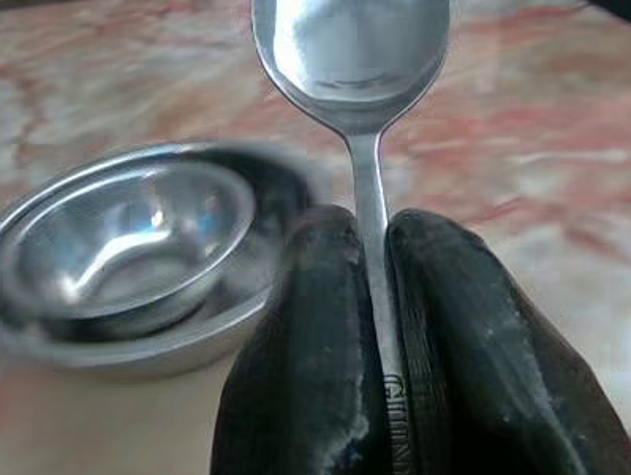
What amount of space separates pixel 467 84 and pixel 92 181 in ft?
1.035

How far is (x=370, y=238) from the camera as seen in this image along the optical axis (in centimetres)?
9.9

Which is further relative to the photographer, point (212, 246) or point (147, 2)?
point (147, 2)

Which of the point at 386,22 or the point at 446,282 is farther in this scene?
the point at 386,22

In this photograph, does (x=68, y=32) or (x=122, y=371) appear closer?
(x=122, y=371)

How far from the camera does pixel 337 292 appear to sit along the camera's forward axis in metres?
0.070

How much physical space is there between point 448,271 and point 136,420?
8.48 inches

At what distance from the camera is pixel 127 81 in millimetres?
624

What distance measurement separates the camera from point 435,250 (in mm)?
80

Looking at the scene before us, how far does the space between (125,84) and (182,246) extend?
350 millimetres

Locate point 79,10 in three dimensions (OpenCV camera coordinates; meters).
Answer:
(-0.344, -0.331, 0.913)

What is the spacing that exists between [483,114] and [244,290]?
27.1 cm

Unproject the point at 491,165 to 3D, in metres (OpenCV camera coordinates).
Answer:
(0.110, -0.045, 0.401)

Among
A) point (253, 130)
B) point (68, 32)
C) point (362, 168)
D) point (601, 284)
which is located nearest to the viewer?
point (362, 168)

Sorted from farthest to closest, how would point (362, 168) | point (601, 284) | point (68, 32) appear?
1. point (68, 32)
2. point (601, 284)
3. point (362, 168)

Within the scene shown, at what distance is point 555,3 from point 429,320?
71.7 cm

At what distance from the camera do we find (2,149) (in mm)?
513

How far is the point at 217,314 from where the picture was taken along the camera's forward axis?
265mm

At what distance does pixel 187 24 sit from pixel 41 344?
63.0cm

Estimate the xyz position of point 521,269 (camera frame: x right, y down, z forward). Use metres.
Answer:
(0.099, 0.015, 0.313)

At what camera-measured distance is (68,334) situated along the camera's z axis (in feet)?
0.861

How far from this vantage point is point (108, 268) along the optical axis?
0.330 m

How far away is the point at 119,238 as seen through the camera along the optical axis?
337 mm
